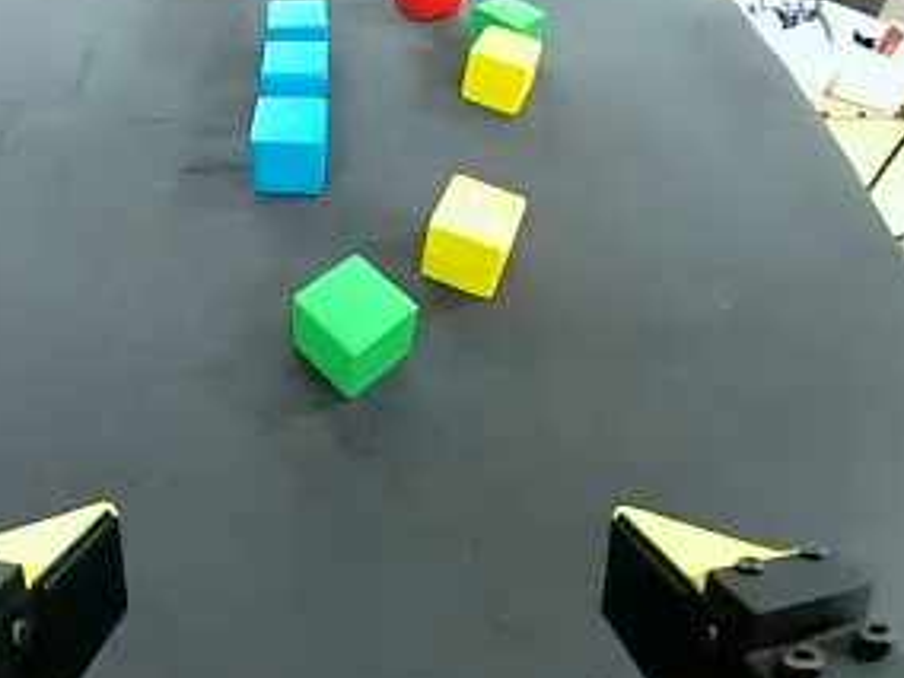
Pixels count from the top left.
Question: Can you estimate how wide the yellow cube at (475,224) actually is in meters? Leave out the unit.
Answer: 0.031

Question: Determine whether the blue cube at (291,128) or the green cube at (354,323) is closer to the camera.
Answer: green cube

